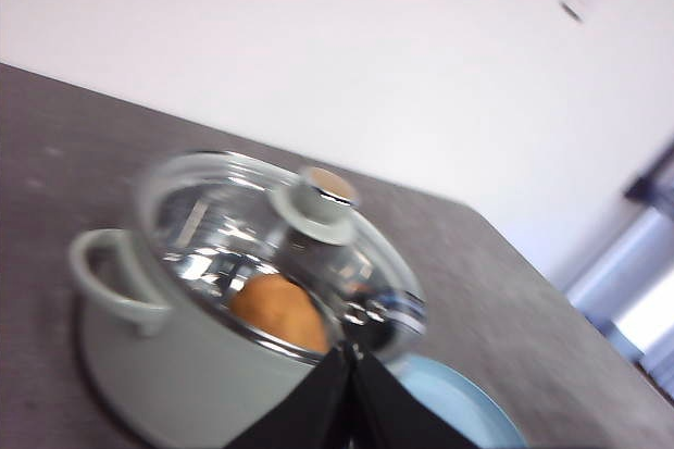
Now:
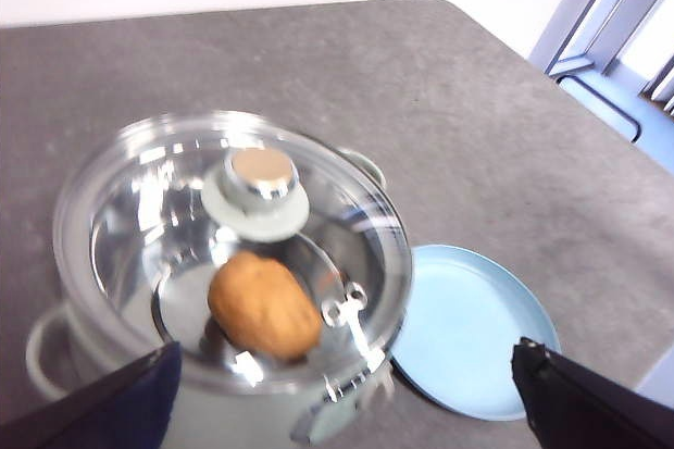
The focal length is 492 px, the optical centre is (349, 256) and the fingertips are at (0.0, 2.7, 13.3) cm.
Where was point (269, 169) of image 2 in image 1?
[337, 189]
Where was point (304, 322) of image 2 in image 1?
[313, 342]
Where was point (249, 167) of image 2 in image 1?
[322, 182]
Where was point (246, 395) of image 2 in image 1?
[263, 346]
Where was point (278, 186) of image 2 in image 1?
[341, 198]
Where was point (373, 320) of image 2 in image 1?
[380, 352]
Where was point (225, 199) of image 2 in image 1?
[292, 204]
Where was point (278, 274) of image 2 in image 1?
[302, 298]
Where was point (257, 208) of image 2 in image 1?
[316, 211]
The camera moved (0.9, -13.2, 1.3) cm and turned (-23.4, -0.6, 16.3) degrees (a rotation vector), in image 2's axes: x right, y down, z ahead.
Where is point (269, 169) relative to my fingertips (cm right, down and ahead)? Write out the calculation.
Match in image 1: (337, 189)
Lens distortion: small
With the camera's turn undone = (337, 189) rotated by (23.4, 0.6, -16.3) degrees = (288, -31)
Shift in y = -31 - 169 = -200 px
Pixels from centre = -31 - 256 = -287 px
Depth = (focal length * move down - pixels from centre * move ahead) / shift = (492 * (-13.2) - (-287) * 1.3) / (-200) = (-6494.4 - (-373.1)) / (-200) = -6121.3 / (-200) = 30.6 cm
Right of the camera = (x - centre x) * depth / focal length = (269 - 349) * 30.6 / 492 = -5.0 cm
Down from the camera = (y - centre y) * depth / focal length = (169 - 256) * 30.6 / 492 = -5.4 cm
From the fingertips = (right, down, depth) - fingertips = (-5.0, -5.4, 30.6) - (0.0, 2.7, 13.3) = (-5.0, -8.1, 17.3) cm
Would closing now pinch that exact spot? no
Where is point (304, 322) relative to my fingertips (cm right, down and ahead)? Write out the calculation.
Match in image 1: (313, 342)
Lens distortion: small
With the camera's turn undone = (313, 342) rotated by (23.4, 0.6, -16.3) degrees = (315, 147)
Shift in y = 147 - 322 = -175 px
Pixels from centre = 147 - 256 = -109 px
Depth = (focal length * move down - pixels from centre * move ahead) / shift = (492 * (-13.2) - (-109) * 1.3) / (-175) = (-6494.4 - (-141.7)) / (-175) = -6352.7 / (-175) = 36.3 cm
Right of the camera = (x - centre x) * depth / focal length = (304 - 349) * 36.3 / 492 = -3.3 cm
Down from the camera = (y - centre y) * depth / focal length = (322 - 256) * 36.3 / 492 = 4.9 cm
From the fingertips = (right, down, depth) - fingertips = (-3.3, 4.9, 36.3) - (0.0, 2.7, 13.3) = (-3.3, 2.2, 23.0) cm
Would closing now pinch that exact spot? no
